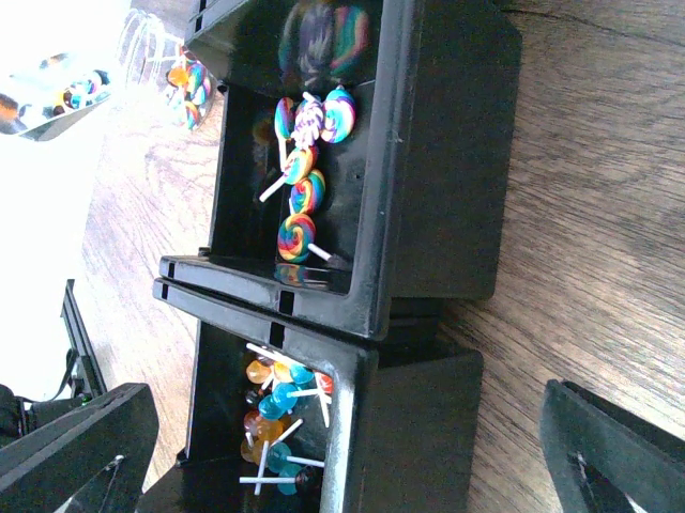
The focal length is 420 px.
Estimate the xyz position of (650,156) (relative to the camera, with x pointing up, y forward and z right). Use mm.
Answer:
(31, 126, 95)

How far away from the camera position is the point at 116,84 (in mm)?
344

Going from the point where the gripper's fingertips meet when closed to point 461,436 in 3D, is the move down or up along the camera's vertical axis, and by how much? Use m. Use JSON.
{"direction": "down", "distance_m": 0.030}

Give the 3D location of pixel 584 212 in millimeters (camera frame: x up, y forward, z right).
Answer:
(15, 138, 82)

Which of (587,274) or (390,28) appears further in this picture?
(587,274)

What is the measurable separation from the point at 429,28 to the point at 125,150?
519mm

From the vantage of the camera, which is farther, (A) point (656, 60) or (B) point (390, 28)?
(A) point (656, 60)

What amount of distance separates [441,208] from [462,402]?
70 mm

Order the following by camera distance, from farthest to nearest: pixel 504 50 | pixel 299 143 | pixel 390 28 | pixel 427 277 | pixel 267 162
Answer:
pixel 267 162 → pixel 299 143 → pixel 504 50 → pixel 427 277 → pixel 390 28

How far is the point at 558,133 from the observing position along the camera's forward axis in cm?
14.7

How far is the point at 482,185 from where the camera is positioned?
0.145 m

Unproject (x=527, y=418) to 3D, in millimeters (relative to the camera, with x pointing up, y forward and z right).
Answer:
(-57, 147, 66)

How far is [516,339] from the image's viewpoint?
152 mm

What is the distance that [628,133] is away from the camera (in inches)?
5.15

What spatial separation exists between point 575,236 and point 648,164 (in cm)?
3.0

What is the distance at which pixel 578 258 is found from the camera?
138 millimetres

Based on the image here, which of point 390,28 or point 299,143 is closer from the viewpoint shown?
point 390,28

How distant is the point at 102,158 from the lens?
2.021 ft

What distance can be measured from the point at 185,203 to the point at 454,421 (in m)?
0.312

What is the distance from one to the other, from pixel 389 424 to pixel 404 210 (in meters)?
0.061

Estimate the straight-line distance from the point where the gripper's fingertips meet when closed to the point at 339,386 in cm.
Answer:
0.8

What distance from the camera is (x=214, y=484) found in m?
0.221

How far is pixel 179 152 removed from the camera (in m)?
0.399

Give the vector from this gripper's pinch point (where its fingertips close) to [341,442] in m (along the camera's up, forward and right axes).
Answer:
(-0.011, 0.006, -0.001)

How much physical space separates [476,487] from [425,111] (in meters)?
0.138

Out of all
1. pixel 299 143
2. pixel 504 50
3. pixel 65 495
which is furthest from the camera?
pixel 299 143

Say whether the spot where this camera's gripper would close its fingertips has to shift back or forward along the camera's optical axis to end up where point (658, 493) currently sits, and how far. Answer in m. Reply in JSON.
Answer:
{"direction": "back", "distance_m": 0.034}
